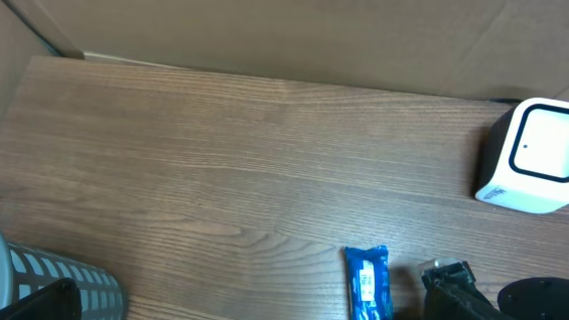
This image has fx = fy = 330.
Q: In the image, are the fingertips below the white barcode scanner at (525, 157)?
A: Yes.
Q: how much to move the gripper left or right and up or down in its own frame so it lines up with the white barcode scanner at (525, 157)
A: 33.3 cm to the right, then 7.2 cm down.
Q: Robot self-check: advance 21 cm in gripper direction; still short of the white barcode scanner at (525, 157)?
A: yes
